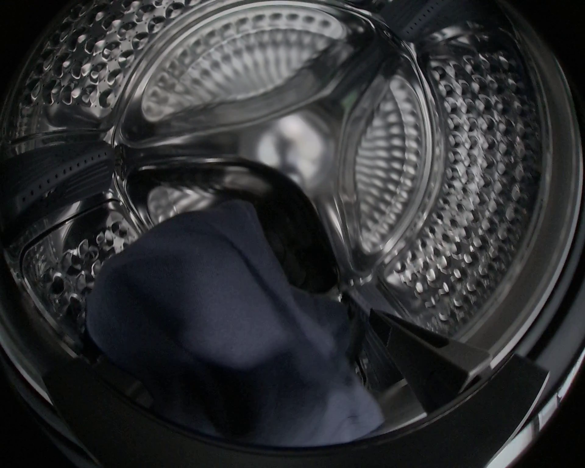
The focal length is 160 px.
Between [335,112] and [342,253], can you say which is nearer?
[335,112]

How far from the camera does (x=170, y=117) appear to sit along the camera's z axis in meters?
0.13

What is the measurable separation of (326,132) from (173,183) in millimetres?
188

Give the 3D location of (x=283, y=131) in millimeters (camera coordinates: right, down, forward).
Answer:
(-8, -101, 141)

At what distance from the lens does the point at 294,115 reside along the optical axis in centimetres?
13.4

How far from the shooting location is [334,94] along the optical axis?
12.9 cm

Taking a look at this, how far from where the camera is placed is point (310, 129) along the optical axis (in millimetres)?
139

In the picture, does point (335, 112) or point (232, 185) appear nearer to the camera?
point (335, 112)

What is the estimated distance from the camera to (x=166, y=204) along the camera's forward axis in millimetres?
173

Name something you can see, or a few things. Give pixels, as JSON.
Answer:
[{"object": "drum", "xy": [487, 183]}, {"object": "dark blue garment", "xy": [214, 316]}]

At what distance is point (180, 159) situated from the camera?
0.482 ft

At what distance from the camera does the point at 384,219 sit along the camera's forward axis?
22.8 cm

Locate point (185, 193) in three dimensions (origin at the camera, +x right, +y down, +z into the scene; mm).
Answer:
(-133, -50, 170)

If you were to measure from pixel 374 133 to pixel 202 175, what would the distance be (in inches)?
8.45

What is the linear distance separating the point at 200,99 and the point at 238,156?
81 millimetres

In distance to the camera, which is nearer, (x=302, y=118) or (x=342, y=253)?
(x=302, y=118)

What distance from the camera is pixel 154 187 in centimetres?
16.1

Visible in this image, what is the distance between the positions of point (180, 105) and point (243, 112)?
0.266 feet
